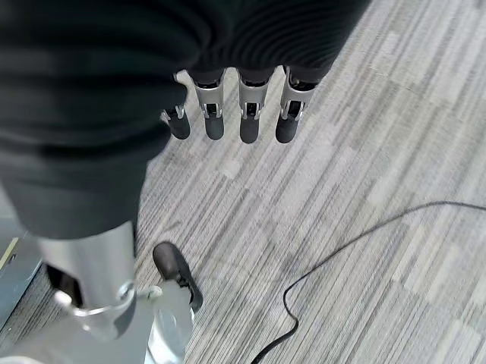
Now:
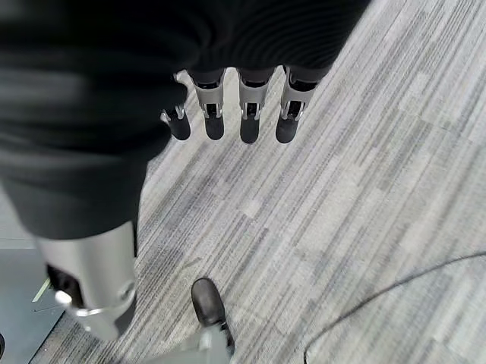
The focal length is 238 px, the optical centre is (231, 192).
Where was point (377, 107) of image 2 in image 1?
[352, 65]
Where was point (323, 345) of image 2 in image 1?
[299, 293]
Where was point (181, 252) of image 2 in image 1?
[158, 216]
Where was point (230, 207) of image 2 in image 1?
[209, 168]
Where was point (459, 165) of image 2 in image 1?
[419, 125]
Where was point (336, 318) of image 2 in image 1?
[311, 266]
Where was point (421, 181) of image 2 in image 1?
[388, 140]
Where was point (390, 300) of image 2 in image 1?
[358, 248]
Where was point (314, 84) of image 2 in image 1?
on the gripper
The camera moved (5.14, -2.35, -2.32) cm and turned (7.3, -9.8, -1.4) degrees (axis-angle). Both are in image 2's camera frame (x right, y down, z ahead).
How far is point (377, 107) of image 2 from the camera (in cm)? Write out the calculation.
In image 1: (352, 65)
Lens distortion: small
Without the rotation = (352, 65) rotated by (-7.3, 9.8, 1.4) degrees = (402, 94)
Disparity in x = 402 - 377 = 25 px
Pixels from centre = 402 - 231 = 171 px
Depth = (focal length * move right - pixels from centre * move ahead) / disparity = (238 * 5.14 - 171 * (-2.32)) / 25 = (1223.32 - (-396.72)) / 25 = 1620.04 / 25 = 64.8 cm
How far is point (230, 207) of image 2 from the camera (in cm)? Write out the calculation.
In image 1: (209, 168)
Lens distortion: small
Without the rotation = (209, 168) rotated by (-7.3, 9.8, 1.4) degrees = (250, 198)
Disparity in x = 250 - 230 = 20 px
Pixels from centre = 250 - 231 = 19 px
Depth = (focal length * move right - pixels from centre * move ahead) / disparity = (238 * 5.14 - 19 * (-2.32)) / 20 = (1223.32 - (-44.08)) / 20 = 1267.4 / 20 = 63.4 cm
